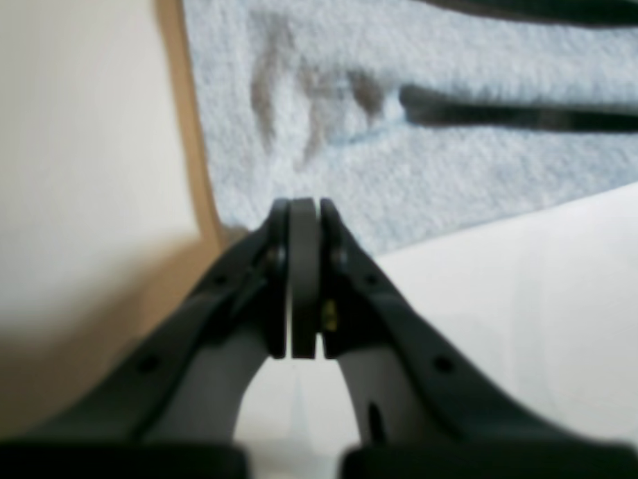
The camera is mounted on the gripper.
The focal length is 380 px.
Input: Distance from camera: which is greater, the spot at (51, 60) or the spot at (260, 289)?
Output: The spot at (51, 60) sits farther back.
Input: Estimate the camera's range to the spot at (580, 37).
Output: Roughly 5.7 inches from the viewpoint.
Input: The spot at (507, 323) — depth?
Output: 6.1 inches, roughly.
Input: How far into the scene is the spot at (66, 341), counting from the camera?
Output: It's roughly 6.5 inches from the lens.
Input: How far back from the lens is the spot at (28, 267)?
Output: It's 6.5 inches away.
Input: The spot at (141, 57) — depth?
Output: Close to 6.2 inches.
